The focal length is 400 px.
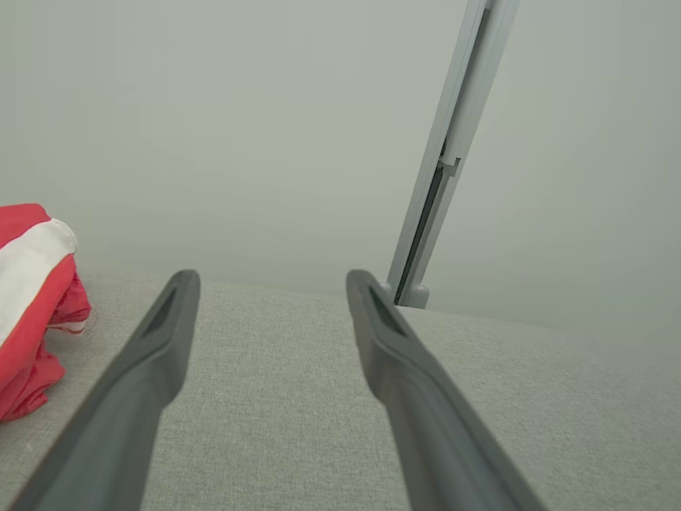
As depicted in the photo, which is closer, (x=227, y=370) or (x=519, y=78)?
(x=227, y=370)

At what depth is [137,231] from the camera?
2.322ft

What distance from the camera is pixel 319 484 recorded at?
24.0cm

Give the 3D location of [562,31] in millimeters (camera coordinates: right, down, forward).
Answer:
(361, -367, 687)

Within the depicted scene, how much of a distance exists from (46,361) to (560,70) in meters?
0.832

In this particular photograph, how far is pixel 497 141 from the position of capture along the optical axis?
753 millimetres

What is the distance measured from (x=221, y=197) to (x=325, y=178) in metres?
0.194

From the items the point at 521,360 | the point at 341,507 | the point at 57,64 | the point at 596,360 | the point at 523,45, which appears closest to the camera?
the point at 341,507

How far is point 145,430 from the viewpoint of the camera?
6.6 centimetres

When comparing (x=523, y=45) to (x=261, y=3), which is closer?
(x=261, y=3)

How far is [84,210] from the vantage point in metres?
0.674

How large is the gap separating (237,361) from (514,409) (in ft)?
0.764

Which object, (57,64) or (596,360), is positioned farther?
(57,64)

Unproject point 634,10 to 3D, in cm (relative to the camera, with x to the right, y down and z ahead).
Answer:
(47.8, -40.1, 68.7)

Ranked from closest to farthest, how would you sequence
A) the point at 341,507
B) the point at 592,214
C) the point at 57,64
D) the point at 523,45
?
1. the point at 341,507
2. the point at 57,64
3. the point at 523,45
4. the point at 592,214

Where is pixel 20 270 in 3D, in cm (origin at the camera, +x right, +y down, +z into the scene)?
(-21.7, 1.0, 24.1)

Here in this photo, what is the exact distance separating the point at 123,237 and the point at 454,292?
2.224 feet

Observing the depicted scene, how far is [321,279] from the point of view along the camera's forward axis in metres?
0.807

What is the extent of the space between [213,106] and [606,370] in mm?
645

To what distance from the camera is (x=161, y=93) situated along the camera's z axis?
2.037 ft

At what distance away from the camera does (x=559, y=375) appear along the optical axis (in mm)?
415

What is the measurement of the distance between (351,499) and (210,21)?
0.657 meters

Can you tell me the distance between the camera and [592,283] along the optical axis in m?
0.901
